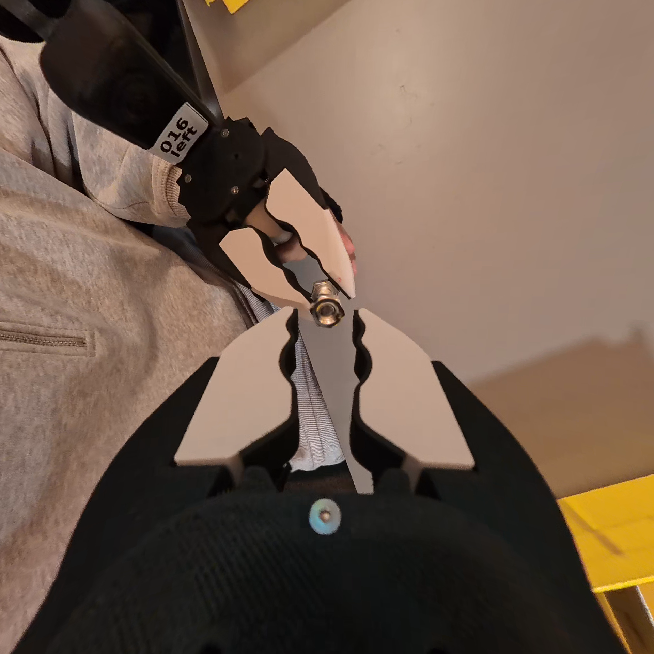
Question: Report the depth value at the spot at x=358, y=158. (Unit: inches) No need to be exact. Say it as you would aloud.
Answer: twelve inches

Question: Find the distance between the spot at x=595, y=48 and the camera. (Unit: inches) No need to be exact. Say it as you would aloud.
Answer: ten inches

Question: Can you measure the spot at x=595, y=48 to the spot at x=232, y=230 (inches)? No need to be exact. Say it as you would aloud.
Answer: fifteen inches

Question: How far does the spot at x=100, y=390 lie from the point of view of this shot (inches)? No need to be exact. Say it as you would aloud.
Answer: nine inches

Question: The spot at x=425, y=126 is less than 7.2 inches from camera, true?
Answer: no

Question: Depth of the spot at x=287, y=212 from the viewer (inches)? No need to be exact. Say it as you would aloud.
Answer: seven inches

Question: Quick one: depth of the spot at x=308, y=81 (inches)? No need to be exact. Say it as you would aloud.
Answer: twelve inches

